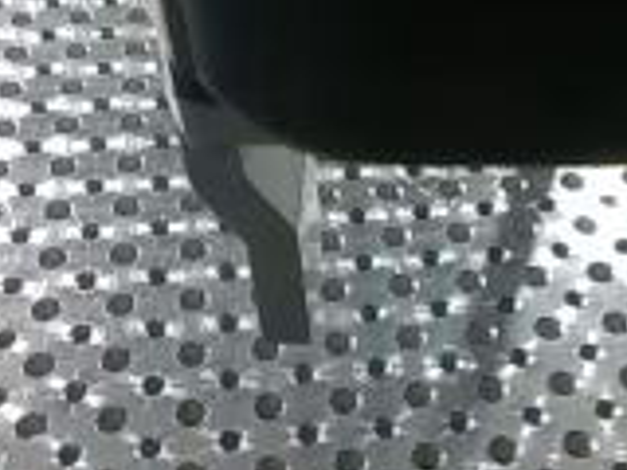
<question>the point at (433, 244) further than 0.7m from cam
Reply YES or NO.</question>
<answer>NO</answer>
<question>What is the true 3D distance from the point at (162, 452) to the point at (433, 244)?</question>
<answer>0.103m</answer>
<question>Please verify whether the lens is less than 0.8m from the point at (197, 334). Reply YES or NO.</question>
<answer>YES</answer>
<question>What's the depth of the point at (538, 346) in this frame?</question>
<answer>0.330m</answer>
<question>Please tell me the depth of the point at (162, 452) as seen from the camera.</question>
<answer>0.311m</answer>
